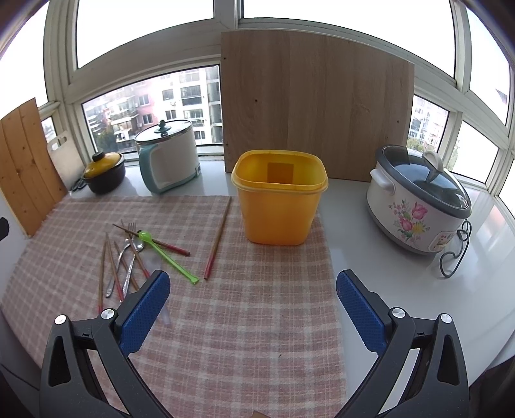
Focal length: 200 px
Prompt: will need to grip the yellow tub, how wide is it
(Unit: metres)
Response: 0.120 m

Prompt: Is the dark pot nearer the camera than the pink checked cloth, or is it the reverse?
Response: the pink checked cloth

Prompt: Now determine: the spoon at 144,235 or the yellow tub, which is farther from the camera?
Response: the spoon

